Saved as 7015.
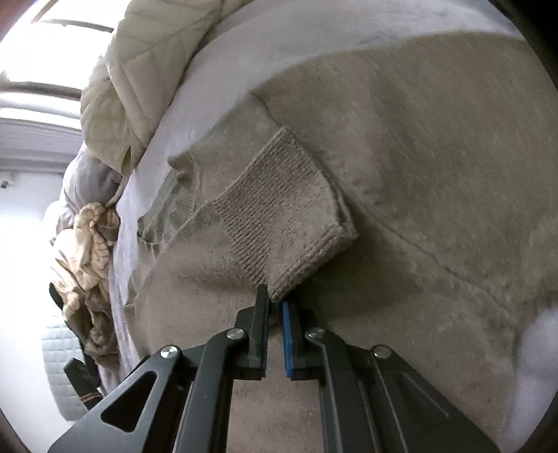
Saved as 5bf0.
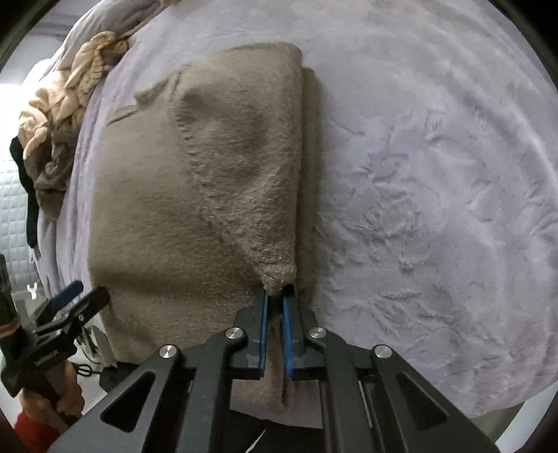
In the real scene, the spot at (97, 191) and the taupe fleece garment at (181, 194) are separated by 0.12m, point to point.
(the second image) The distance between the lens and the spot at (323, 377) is 0.06m.
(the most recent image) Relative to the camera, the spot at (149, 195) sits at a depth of 0.12m.
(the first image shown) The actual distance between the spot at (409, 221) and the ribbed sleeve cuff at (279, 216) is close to 0.07m.
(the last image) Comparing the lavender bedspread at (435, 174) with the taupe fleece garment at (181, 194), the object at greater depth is the taupe fleece garment.
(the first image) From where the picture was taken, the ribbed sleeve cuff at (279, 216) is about 0.11m away.
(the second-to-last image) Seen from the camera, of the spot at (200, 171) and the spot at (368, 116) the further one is the spot at (200, 171).
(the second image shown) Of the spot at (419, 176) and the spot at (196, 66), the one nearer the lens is the spot at (419, 176).
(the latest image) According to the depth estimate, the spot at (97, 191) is 0.14m from the camera.
